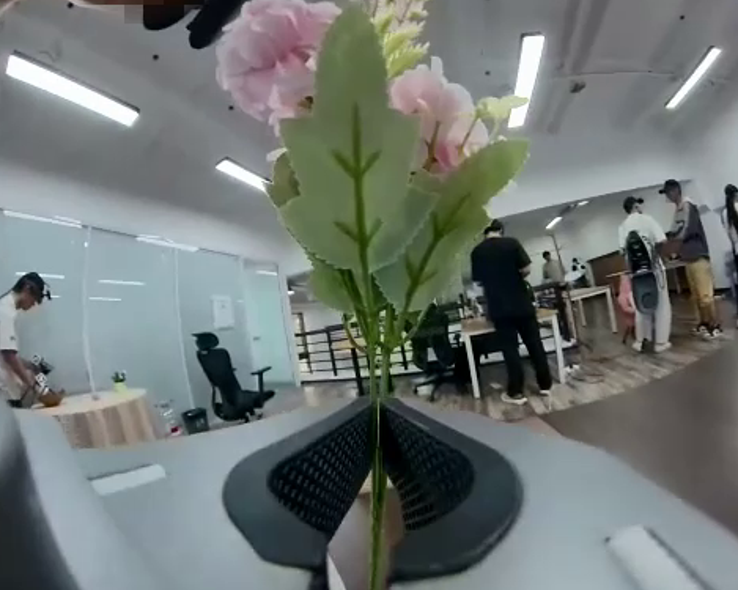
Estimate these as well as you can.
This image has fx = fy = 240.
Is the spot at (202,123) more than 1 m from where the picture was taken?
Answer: yes
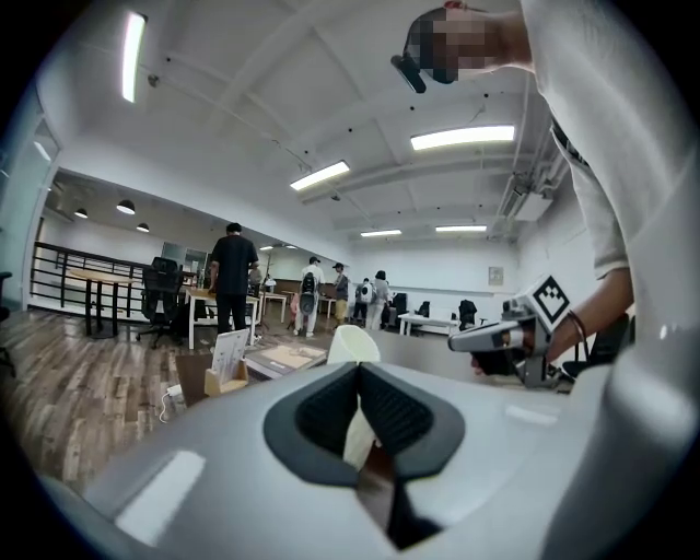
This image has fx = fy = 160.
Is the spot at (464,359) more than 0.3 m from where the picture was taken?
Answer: yes
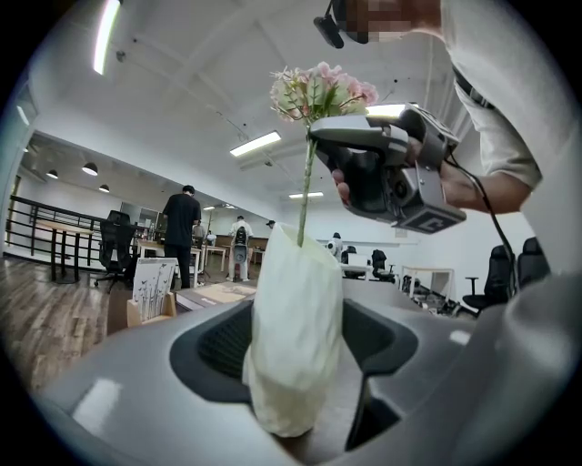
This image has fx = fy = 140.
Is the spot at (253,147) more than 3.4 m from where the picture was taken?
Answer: no
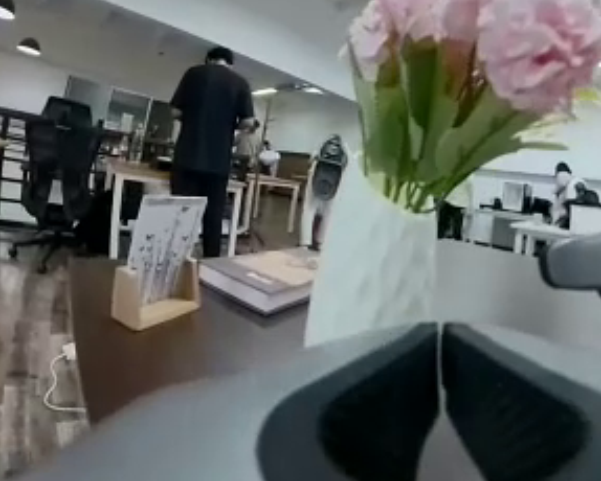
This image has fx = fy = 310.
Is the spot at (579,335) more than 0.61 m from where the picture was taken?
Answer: no
